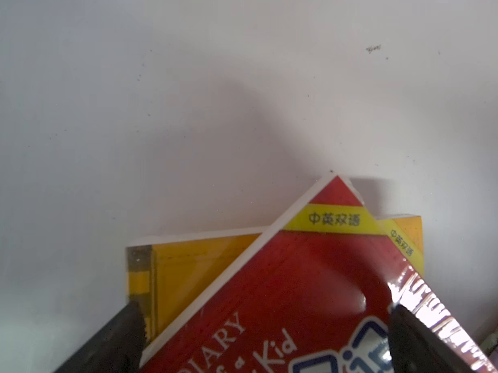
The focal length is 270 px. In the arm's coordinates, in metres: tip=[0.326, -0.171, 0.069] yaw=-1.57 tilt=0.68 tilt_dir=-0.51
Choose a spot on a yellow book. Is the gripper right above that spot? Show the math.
Yellow book: pixel (192, 270)
Going straight down, the gripper lands at: (259, 307)
Error right in the picture ≈ -0.023 m
Error up in the picture ≈ 0.011 m
Picture right, in the arm's axes = (cos(yaw), sin(yaw)) = (cos(-1.57), sin(-1.57)) = (0.001, -1.000)
Picture up, in the arm's axes = (-sin(yaw), cos(yaw)) = (1.000, 0.001)
Move = error right * picture right + error up * picture up = -0.023 * (0.001, -1.000) + 0.011 * (1.000, 0.001) = (0.011, 0.023) m
New position = tip + move = (0.326, -0.171) + (0.011, 0.023) = (0.337, -0.148) m
Distance to move = sqrt(0.011^2 + 0.023^2) = 0.025 m
Lined up (within 0.02 m)? 0.025 >= 0.02, so no
